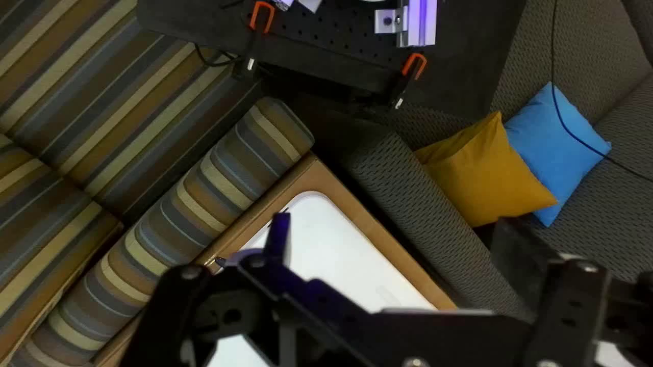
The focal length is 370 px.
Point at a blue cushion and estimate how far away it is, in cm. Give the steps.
Location: (558, 148)
Edges: (512, 118), (578, 185)
Size in the image = sqrt((578 - 512)**2 + (185 - 118)**2) = 94 px
Real size ~ 23.9 cm
Distance from the camera = focal length * real size / size in the image = 370 * 23.9 / 94 = 94.1 cm
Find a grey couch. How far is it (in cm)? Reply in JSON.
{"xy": [402, 204], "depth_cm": 81.3}
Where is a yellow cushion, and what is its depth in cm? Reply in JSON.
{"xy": [490, 176], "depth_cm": 87.6}
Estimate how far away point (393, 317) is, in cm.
9.3
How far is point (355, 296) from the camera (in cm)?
78.7
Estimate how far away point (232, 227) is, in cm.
76.8
